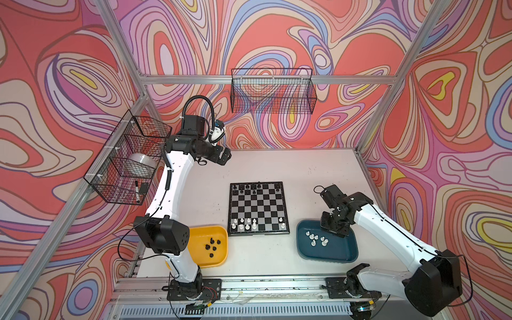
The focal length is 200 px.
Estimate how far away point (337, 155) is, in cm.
128.2
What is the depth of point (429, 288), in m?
0.395
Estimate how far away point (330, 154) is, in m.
1.280
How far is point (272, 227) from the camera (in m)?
0.897
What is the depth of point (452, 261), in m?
0.411
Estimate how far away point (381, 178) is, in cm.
107.0
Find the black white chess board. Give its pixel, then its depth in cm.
(255, 208), 95.6 cm
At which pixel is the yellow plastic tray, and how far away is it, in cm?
(208, 247), 84.2 cm
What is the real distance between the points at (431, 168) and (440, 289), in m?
0.525
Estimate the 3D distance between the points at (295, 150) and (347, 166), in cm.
32.4
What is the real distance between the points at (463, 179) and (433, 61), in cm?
46.3
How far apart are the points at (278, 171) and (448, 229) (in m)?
0.735
